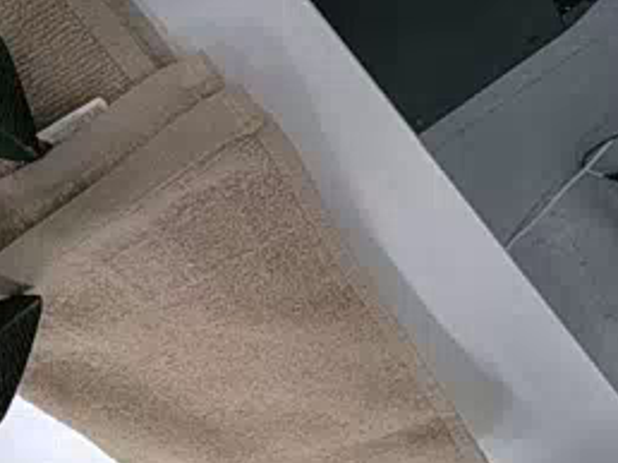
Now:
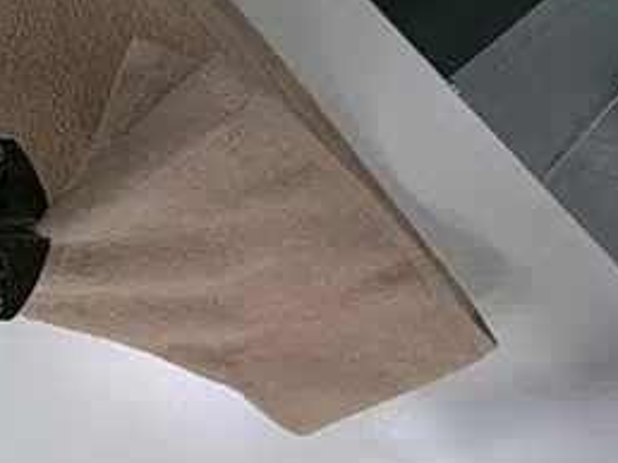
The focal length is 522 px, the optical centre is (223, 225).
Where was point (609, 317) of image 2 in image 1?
[586, 432]
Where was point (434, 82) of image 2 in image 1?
[395, 129]
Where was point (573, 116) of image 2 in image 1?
[536, 189]
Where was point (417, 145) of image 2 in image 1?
[369, 208]
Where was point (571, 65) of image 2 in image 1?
[536, 138]
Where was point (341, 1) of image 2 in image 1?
[275, 5]
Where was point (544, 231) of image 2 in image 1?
[519, 327]
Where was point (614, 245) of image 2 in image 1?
[570, 322]
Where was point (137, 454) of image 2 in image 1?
out of view
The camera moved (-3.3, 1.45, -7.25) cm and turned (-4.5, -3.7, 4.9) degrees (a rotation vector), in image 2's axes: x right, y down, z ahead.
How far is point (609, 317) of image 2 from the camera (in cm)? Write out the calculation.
Match in image 1: (586, 432)
Lens distortion: small
With the camera's turn undone = (586, 432) rotated by (4.5, 3.7, -4.9) degrees = (643, 361)
Disparity in y = 361 - 317 = 44 px
Pixels from centre = 361 - 225 = 136 px
Depth = (focal length · move down - pixels from centre · move ahead) / disparity = (522 · 1.45 - 136 · (-7.25)) / 44 = (756.9 - (-986)) / 44 = 1742.9 / 44 = 39.6 cm
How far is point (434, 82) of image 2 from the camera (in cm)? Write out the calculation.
Match in image 1: (395, 129)
Lens distortion: small
With the camera's turn undone = (395, 129) rotated by (4.5, 3.7, -4.9) degrees = (426, 67)
Disparity in y = 67 - 82 = -15 px
Pixels from centre = 67 - 225 = -158 px
Depth = (focal length · move down - pixels from centre · move ahead) / disparity = (522 · 1.45 - (-158) · (-7.25)) / (-15) = (756.9 - 1145.5) / (-15) = -388.6 / (-15) = 25.9 cm
